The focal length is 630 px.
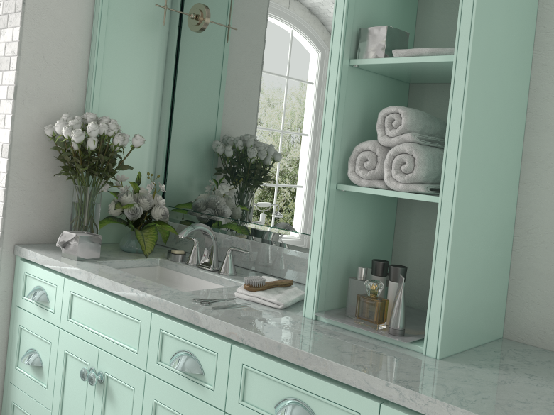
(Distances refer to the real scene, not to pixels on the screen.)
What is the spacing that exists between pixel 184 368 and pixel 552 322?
1.17m

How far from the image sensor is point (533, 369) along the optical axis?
5.90ft

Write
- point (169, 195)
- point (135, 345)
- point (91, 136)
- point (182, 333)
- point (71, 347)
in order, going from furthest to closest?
1. point (169, 195)
2. point (91, 136)
3. point (71, 347)
4. point (135, 345)
5. point (182, 333)

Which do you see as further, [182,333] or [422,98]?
[422,98]

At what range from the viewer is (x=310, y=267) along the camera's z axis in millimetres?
2107

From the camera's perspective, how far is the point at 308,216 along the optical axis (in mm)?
2676

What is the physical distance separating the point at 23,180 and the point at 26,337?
71 centimetres

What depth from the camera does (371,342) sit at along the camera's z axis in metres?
1.90

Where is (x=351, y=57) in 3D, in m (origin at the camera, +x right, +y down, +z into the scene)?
(0.25, -0.50, 2.07)

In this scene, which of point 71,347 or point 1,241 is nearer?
point 71,347

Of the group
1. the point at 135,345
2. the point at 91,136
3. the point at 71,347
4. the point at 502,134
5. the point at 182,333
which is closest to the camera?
the point at 502,134

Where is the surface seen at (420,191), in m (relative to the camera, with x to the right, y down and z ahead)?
(0.43, -0.05, 1.89)

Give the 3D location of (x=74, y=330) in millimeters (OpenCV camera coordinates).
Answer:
(-815, 492, 2555)

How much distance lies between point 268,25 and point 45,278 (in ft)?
4.91

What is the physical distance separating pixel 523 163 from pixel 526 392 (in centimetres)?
79

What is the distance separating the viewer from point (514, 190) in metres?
2.06

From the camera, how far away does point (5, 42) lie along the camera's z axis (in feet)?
9.45

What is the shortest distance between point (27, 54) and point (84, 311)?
47.6 inches

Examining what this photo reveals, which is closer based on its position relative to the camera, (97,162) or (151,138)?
(97,162)

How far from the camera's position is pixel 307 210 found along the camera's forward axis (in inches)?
105

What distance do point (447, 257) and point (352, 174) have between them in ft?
1.38

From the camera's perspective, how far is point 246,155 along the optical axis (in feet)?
9.61

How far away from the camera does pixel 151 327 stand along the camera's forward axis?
2216 mm
